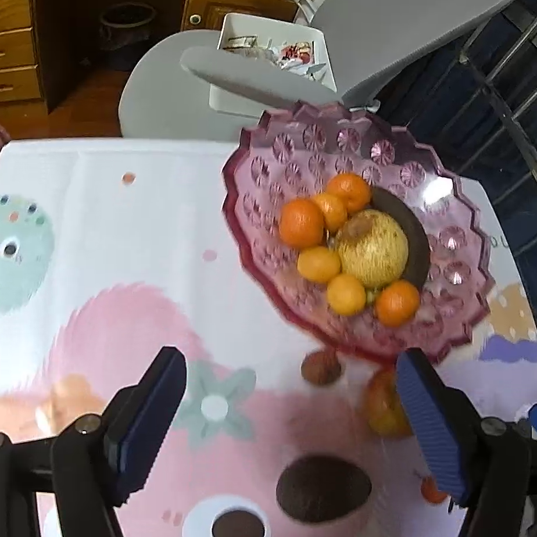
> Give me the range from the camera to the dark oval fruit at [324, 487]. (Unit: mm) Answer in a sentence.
From the lens, the dark oval fruit at [324, 487] is about 203 mm away.
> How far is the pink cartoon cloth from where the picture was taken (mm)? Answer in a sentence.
Judging by eye, the pink cartoon cloth is 244 mm from the camera.
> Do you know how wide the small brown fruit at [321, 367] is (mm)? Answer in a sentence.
To fit around the small brown fruit at [321, 367], the fingers should spread 33 mm.
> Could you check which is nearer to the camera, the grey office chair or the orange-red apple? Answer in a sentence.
Out of the grey office chair and the orange-red apple, closest to the camera is the orange-red apple.
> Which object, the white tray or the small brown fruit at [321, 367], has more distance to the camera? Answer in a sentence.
Checking the white tray against the small brown fruit at [321, 367], the farther from the camera turns out to be the white tray.
